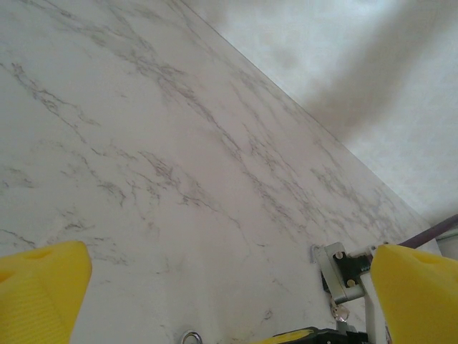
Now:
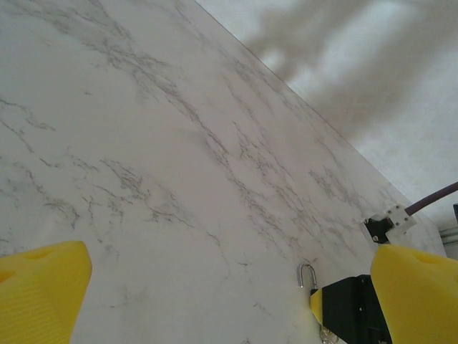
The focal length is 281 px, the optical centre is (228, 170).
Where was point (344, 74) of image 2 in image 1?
[337, 81]
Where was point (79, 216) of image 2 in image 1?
[125, 197]
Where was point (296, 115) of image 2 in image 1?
[296, 119]
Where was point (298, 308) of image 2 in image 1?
[311, 287]
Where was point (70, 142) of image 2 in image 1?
[113, 136]
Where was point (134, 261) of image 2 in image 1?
[171, 237]
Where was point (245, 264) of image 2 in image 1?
[263, 246]
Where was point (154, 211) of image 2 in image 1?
[184, 196]
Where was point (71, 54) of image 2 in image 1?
[108, 63]
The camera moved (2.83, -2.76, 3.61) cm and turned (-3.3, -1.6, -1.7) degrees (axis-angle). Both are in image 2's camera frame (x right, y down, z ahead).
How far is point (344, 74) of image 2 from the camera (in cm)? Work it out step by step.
Same point in image 1: (337, 81)
Lens distortion: small
Without the rotation = (337, 81) rotated by (3.3, 1.6, 1.7) degrees = (351, 65)
Disparity in y = 65 − 74 = -9 px, too small to triangulate
Depth ≈ 48.4 cm
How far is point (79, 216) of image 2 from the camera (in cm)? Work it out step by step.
Same point in image 1: (125, 197)
Lens distortion: small
Without the rotation = (125, 197) rotated by (3.3, 1.6, 1.7) degrees = (134, 178)
Disparity in x = 134 − 79 = 55 px
Pixels from centre = 134 − 228 = -94 px
Depth = (focal length × move right − pixels from centre × move ahead) ÷ disparity = (281 × 2.83 − (-94) × 3.61) ÷ 55 = (795.23 − (-339.34)) ÷ 55 = 1134.57 ÷ 55 = 20.6 cm
